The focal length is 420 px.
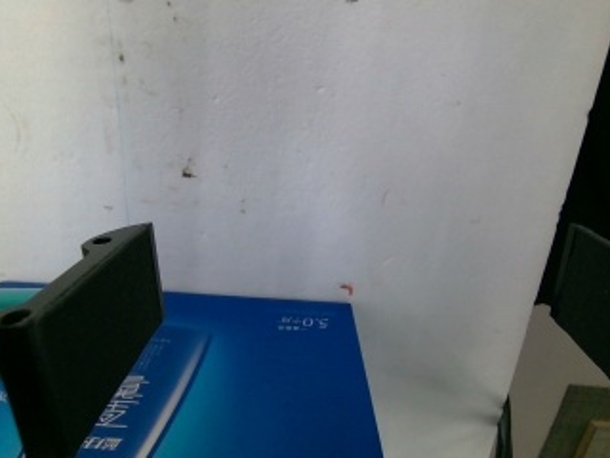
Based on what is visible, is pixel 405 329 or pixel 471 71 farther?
pixel 405 329

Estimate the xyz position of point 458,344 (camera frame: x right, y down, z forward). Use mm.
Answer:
(121, 91, 320)

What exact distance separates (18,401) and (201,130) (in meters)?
0.21

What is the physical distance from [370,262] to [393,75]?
0.12 m

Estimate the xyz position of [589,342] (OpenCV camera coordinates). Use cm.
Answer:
(6.1, 2.4, 8.5)

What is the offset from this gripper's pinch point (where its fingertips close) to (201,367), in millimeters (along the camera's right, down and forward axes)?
(-69, 66, 109)

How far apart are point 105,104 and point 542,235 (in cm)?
30.3

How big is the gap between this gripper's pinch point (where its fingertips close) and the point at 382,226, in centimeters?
17.5

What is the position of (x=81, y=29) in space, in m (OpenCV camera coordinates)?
(-0.127, -0.113, 0.239)

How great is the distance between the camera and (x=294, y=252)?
289mm

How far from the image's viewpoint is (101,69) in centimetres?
24.6

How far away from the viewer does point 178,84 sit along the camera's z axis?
0.25 m

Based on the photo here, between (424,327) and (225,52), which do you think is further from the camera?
(424,327)

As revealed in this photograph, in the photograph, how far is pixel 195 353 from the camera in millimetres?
232

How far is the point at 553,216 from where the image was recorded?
0.28m

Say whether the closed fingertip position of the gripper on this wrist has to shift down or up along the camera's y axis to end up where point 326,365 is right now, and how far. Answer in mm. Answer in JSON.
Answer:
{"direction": "down", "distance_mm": 70}

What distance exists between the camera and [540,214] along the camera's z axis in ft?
0.93

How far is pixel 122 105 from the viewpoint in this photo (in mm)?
254

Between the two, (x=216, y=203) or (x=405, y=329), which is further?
(x=405, y=329)

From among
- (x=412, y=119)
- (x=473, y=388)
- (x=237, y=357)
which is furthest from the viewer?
(x=473, y=388)

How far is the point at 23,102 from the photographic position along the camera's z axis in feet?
0.83

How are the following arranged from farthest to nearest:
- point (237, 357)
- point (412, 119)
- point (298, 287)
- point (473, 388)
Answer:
point (473, 388), point (298, 287), point (412, 119), point (237, 357)

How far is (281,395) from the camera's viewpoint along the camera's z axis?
0.679 ft

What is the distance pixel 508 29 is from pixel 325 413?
0.785ft

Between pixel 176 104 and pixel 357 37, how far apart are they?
11.5 cm

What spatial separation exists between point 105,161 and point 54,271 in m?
0.09

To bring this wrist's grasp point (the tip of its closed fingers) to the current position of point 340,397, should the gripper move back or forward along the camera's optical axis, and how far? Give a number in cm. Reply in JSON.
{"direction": "forward", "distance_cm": 9.7}
